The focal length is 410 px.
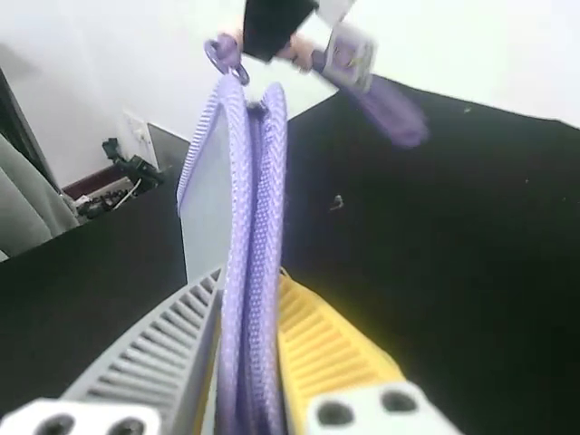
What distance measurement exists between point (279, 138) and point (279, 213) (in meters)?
0.021

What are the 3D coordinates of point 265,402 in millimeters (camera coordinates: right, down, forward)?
(-3, 44, 95)

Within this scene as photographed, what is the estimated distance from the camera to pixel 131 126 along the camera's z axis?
1884 millimetres

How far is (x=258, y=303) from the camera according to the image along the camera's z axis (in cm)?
10.5

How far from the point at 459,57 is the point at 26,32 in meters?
1.645

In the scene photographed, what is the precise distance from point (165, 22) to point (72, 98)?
2.359 ft

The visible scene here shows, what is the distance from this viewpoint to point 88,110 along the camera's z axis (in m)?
1.861

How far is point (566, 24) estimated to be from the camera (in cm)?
52.0

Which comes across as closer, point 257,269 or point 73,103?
point 257,269

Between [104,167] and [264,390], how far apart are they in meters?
2.122

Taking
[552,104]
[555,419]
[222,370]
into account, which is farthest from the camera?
[552,104]

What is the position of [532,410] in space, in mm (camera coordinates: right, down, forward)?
(160, 126, 260)

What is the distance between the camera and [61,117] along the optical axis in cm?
181.5

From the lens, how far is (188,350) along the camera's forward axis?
0.303 feet

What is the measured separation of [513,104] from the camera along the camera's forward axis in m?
0.616

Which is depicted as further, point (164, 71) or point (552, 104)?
point (164, 71)

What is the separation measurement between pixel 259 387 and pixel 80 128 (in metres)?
2.042

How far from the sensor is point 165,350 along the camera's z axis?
9.2 cm

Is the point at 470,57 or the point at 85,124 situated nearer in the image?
the point at 470,57

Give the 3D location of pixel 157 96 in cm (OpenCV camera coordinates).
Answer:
(-48.3, -45.4, 162.8)

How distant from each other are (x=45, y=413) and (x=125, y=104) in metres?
1.975

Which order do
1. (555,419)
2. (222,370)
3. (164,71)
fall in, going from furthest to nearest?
(164,71) → (555,419) → (222,370)

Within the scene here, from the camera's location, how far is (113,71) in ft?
5.750
